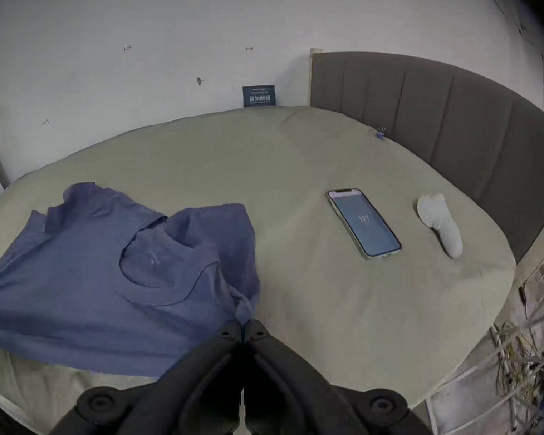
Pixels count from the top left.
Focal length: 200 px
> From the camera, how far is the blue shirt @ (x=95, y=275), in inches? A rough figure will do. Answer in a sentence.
The blue shirt @ (x=95, y=275) appears at a camera distance of 7in.
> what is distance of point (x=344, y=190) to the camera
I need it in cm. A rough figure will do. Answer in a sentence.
The camera sees point (x=344, y=190) at a depth of 36cm.
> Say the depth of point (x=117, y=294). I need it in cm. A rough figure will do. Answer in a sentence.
Point (x=117, y=294) has a depth from the camera of 17cm.
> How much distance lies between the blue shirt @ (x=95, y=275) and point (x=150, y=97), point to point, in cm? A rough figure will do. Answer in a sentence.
The blue shirt @ (x=95, y=275) and point (x=150, y=97) are 103cm apart.
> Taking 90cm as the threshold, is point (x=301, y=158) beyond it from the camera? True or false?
False.
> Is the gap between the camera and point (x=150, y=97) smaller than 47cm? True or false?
False.
